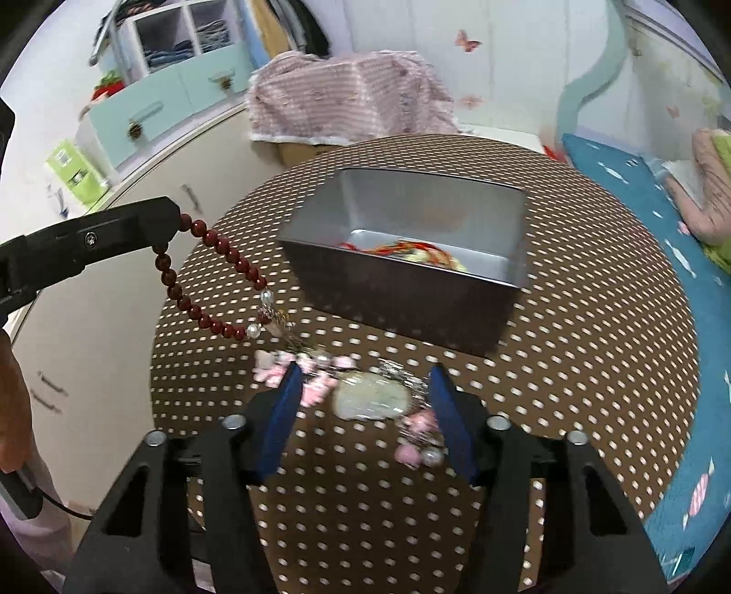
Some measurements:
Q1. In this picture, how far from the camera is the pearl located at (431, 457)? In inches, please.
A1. Roughly 5.0 in

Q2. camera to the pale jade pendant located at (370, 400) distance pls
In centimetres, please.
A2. Roughly 15.4 cm

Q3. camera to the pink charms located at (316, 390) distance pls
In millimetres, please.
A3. Roughly 167 mm

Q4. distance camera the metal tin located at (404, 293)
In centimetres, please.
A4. Roughly 15.4 cm

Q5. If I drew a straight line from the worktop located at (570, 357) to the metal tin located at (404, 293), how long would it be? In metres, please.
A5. Roughly 0.127 m

